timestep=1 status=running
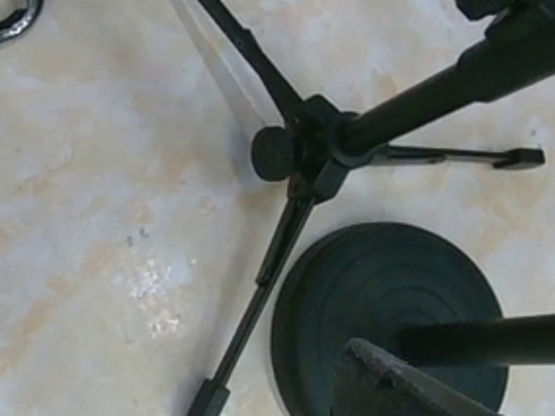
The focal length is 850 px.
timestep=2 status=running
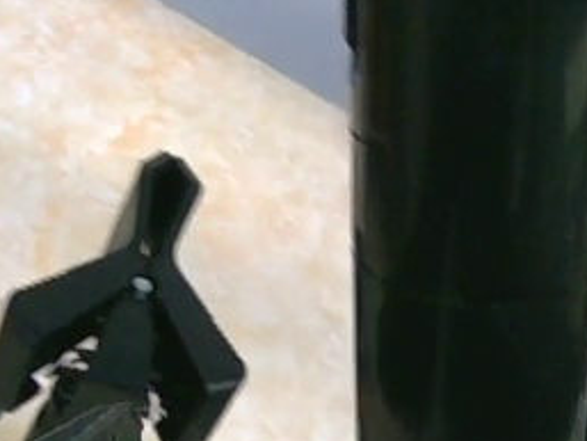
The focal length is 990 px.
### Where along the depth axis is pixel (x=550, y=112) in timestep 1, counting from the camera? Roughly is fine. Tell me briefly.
Somewhere near 46cm.

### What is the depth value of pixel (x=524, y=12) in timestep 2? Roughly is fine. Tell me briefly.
Roughly 11cm from the viewpoint.

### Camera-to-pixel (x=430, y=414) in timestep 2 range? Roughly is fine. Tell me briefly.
Roughly 13cm from the viewpoint.

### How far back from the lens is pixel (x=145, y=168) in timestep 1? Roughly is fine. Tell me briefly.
I'd say 35cm.

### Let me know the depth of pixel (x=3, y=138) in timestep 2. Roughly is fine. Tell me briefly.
Looks like 57cm.

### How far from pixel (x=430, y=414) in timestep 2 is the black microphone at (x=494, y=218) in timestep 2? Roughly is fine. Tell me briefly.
They're about 3cm apart.

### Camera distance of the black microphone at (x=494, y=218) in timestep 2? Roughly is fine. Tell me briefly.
Close to 12cm.

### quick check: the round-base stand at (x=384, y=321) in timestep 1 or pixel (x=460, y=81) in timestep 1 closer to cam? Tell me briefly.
Looks like pixel (x=460, y=81) in timestep 1.

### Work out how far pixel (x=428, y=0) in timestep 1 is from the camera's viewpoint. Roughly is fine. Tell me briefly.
Estimated at 44cm.

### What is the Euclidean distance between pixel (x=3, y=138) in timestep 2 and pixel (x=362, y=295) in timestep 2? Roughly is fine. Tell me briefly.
It's about 47cm.

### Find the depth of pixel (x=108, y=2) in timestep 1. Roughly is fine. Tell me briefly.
It's roughly 36cm from the lens.

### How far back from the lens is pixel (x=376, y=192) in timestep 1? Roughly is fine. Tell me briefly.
It's roughly 40cm from the lens.

